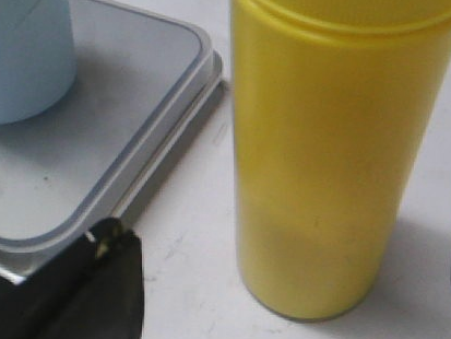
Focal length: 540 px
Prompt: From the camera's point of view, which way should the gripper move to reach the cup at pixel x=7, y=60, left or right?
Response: left

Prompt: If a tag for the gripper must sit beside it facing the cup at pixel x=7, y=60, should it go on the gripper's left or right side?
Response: left

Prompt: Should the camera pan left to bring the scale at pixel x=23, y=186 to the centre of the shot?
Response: yes

